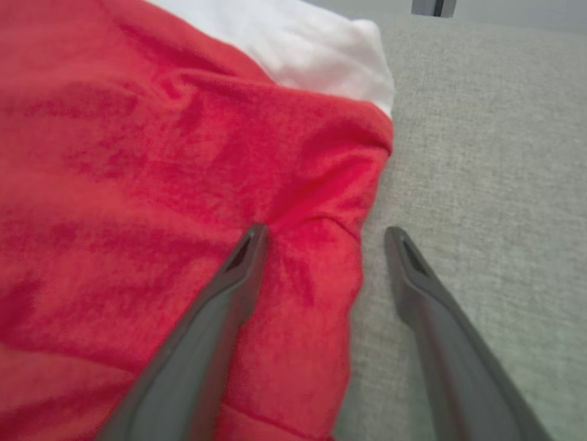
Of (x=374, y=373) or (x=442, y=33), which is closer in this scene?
(x=374, y=373)

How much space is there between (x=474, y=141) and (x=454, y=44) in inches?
3.62

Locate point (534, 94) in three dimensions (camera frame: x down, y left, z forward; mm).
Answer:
(-62, -117, 130)

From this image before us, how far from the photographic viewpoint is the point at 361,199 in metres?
0.096

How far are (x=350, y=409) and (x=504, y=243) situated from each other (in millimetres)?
69

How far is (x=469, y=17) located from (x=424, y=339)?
52.4 centimetres

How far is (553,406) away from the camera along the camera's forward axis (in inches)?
2.57

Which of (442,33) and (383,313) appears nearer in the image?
(383,313)

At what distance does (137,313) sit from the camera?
0.090 metres

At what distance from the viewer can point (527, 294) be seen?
8.0 centimetres

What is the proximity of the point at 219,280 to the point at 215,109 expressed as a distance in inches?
2.46

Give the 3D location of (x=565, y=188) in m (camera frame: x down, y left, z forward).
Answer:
(-0.012, -0.100, 0.097)

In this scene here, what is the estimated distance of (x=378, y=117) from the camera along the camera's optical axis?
0.332ft

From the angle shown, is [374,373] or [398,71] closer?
[374,373]

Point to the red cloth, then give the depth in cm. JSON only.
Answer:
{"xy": [122, 184], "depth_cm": 10.4}

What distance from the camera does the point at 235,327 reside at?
0.256 feet

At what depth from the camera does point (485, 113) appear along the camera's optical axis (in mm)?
124

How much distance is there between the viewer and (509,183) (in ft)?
0.333
